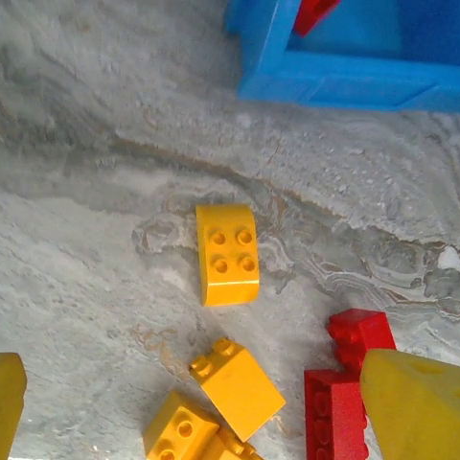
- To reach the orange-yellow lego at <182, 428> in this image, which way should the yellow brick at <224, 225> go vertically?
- Down.
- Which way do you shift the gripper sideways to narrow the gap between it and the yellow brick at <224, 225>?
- Right.
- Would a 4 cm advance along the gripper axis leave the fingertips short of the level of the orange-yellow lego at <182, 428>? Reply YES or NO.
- YES.
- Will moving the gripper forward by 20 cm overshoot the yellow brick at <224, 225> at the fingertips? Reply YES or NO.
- YES.
